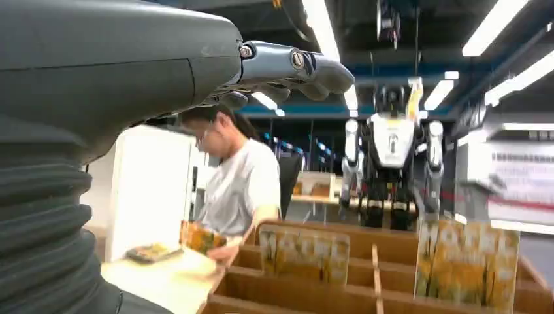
Which is at a greater distance from the camera, the point at (355, 247) or the point at (472, 235)? Reply in plain English.
That would be the point at (355, 247).
please estimate depth for the point at (350, 301)
Reply in plain English.
The depth is 0.165 meters.
What's the depth of the point at (478, 299) in this frame? Reply in plain English.
That's 0.168 meters.
depth of the point at (425, 279)
Reply in plain English.
Roughly 0.175 meters from the viewpoint.
